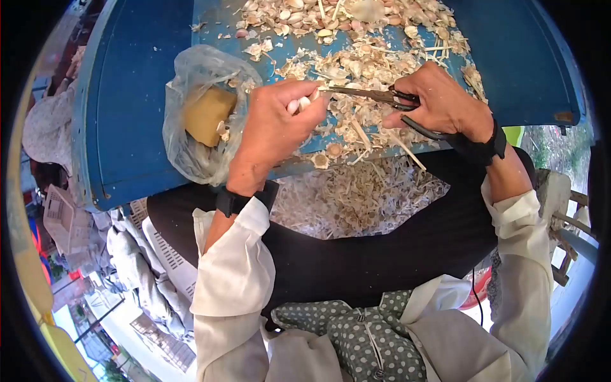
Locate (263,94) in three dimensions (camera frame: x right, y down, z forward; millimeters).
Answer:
(-42, -94, 173)

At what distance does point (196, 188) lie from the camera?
0.927ft

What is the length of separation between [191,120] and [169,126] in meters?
0.06

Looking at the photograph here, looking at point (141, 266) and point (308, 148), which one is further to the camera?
point (141, 266)

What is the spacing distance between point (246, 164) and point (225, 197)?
0.132ft

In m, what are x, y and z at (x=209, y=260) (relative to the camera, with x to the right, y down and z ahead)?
(-0.103, 0.075, 0.184)

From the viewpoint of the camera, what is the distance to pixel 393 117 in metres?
0.21

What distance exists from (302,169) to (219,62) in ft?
0.74

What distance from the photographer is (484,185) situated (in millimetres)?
207

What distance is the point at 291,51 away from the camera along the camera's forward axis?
287 mm

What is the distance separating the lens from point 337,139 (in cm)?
30.0

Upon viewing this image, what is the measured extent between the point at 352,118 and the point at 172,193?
1.033 feet

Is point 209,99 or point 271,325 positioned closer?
point 209,99

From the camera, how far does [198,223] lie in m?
0.22

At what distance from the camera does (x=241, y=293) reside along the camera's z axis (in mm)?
189

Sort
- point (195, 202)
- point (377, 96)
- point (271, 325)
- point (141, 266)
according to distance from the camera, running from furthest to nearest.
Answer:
point (141, 266), point (271, 325), point (195, 202), point (377, 96)

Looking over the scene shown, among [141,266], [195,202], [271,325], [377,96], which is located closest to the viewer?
[377,96]

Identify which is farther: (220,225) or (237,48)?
(237,48)

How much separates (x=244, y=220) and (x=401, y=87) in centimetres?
24.0

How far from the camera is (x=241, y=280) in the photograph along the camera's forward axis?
0.19m

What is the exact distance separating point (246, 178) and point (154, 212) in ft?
0.72

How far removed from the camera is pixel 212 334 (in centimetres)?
15.7

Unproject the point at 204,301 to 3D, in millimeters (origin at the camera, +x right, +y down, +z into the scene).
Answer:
(-117, 127, 177)
